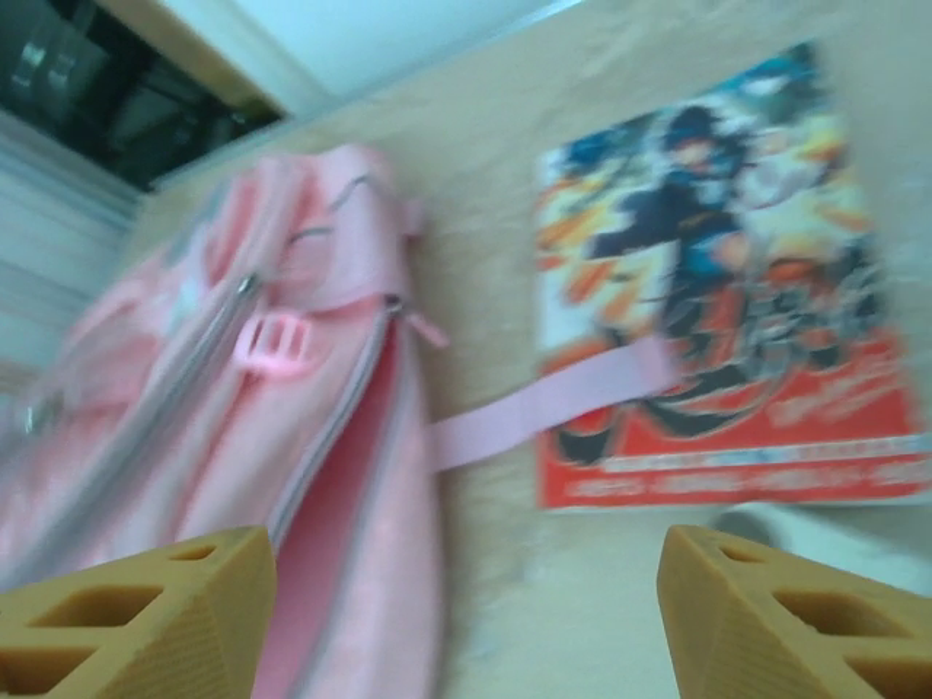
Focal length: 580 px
<question>Suppose a toy car drives from the comic book straight to the photo's right side. Does it have to cross the middle of the photo?</question>
<answer>No.</answer>
<question>If a curtain were drawn across the photo starting from the right edge, would the comic book be hidden before the centre is?</question>
<answer>Yes.</answer>
